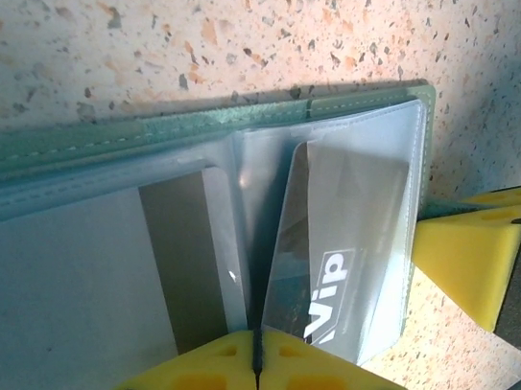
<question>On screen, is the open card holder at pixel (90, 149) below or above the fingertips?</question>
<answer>Above</answer>
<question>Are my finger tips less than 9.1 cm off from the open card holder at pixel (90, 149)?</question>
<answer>Yes</answer>
